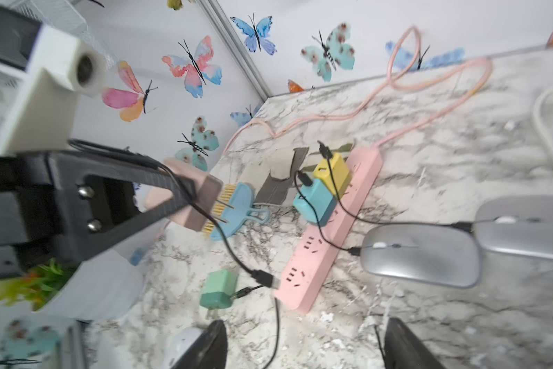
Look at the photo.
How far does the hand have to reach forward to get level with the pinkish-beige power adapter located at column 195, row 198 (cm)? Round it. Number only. 8
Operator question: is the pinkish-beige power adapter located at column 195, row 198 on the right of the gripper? no
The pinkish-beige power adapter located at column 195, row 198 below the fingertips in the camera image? no
